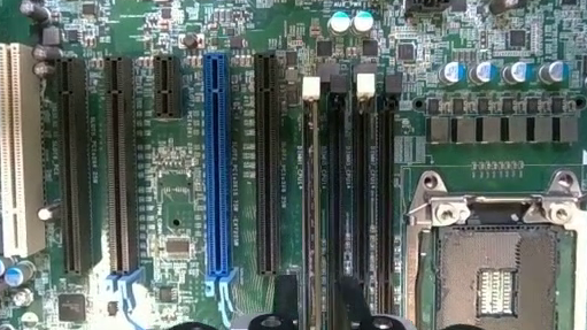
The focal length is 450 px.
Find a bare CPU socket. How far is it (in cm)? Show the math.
Pixel: (495, 273)
Endpoints: (438, 282), (555, 290)
Apparent size = sqrt((555 - 438)^2 + (290 - 282)^2) = 117 px
Physical size: about 4.9 cm
Depth = focal length * physical size / apparent size = 450 * 4.9 / 117 = 18.8 cm
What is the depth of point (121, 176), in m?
0.18
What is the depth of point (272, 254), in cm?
18.4
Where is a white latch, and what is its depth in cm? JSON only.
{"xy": [311, 89], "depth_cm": 17.1}
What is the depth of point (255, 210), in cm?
19.3
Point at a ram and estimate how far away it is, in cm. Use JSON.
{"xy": [314, 214], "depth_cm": 18.8}
